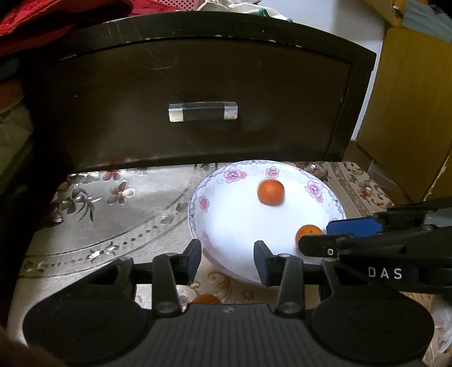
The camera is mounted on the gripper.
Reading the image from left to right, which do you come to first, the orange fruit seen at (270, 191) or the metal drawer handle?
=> The metal drawer handle
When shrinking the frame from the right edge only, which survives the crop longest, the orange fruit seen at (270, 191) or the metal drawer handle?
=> The metal drawer handle
